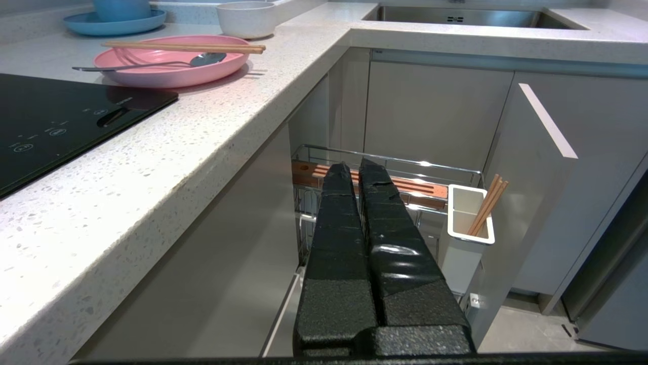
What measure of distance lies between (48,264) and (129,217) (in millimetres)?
46

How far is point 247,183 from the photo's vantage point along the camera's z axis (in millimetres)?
383

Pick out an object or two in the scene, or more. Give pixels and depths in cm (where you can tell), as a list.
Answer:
- wooden chopsticks [182, 47]: 43.8 cm
- pink plate [167, 77]: 37.3 cm
- metal spoon [131, 66]: 38.5 cm
- cream bowl [247, 19]: 59.1 cm
- pull-out dish rack [384, 161]

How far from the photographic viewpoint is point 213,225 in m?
0.33

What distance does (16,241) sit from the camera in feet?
0.63

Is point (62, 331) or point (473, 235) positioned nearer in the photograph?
point (62, 331)

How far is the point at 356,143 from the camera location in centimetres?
87.7

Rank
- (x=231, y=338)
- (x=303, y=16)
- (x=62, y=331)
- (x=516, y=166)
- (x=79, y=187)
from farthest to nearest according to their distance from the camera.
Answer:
(x=303, y=16)
(x=516, y=166)
(x=231, y=338)
(x=79, y=187)
(x=62, y=331)

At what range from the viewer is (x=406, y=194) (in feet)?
2.21

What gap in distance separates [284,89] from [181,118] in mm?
131

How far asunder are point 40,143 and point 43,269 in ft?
0.52

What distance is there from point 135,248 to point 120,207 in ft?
0.10

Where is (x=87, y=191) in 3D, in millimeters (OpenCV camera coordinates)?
(-167, 3, 229)

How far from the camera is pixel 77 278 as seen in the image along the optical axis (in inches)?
6.75

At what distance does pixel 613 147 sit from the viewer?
708mm

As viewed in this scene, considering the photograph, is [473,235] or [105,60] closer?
[105,60]

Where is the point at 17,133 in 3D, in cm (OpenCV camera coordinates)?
(-27.3, -4.8, 28.9)

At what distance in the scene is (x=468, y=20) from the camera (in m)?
1.06
